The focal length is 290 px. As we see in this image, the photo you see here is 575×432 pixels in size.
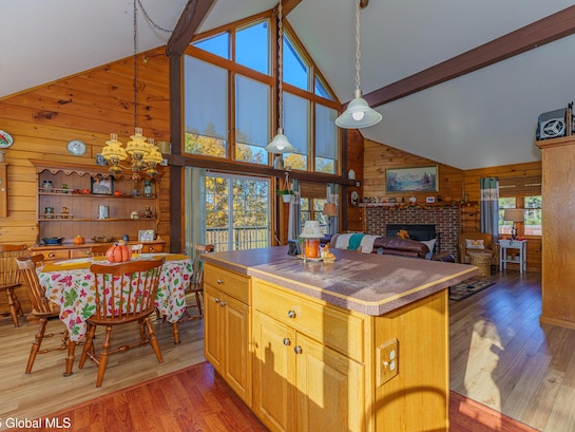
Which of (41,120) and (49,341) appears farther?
(41,120)

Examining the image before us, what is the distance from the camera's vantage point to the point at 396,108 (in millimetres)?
6022

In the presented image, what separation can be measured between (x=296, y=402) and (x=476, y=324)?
2697 mm

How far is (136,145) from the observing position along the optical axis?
2.83m

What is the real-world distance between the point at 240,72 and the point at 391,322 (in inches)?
227

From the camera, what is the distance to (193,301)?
4.22 metres

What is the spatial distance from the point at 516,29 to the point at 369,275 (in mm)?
4487

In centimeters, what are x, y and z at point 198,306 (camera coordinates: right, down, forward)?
(-104, 108, 345)

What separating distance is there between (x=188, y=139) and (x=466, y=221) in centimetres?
641

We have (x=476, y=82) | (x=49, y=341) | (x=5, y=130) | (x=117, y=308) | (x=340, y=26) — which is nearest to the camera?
(x=117, y=308)

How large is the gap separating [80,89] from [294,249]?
13.3ft

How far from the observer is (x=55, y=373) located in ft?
7.57

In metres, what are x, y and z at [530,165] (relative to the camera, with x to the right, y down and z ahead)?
(5.09, -1.06, 5.77)

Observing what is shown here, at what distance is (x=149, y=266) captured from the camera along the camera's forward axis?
216 centimetres

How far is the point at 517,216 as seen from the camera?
5.71 metres

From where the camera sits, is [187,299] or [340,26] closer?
[187,299]

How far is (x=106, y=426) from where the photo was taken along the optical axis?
1.72 meters

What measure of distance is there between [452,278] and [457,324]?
2.27 m

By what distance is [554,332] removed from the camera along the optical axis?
2813 millimetres

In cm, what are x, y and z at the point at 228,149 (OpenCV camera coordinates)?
(-110, -125, 549)

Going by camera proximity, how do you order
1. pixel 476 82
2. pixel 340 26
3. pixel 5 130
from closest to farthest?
pixel 5 130
pixel 476 82
pixel 340 26

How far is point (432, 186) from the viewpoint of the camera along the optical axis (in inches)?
278

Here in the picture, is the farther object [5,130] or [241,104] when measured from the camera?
[241,104]
